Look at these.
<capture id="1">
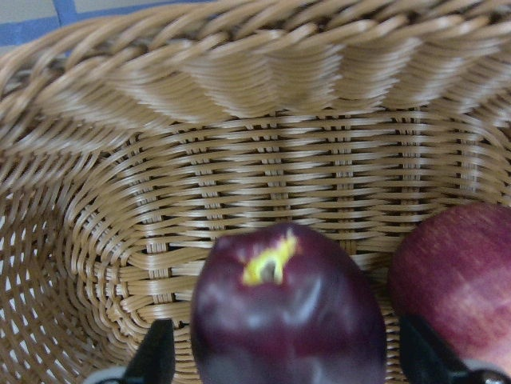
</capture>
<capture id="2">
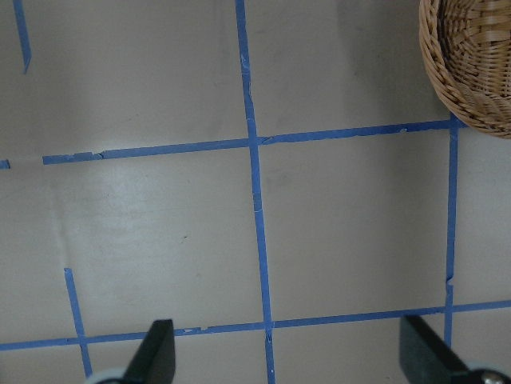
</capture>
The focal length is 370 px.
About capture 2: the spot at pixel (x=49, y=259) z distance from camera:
465 mm
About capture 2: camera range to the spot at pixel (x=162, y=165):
441 mm
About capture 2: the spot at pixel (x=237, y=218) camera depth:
456 mm
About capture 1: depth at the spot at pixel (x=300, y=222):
184 mm
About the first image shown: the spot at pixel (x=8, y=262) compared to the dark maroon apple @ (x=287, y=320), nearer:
the dark maroon apple @ (x=287, y=320)
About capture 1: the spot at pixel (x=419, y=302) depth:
150 mm
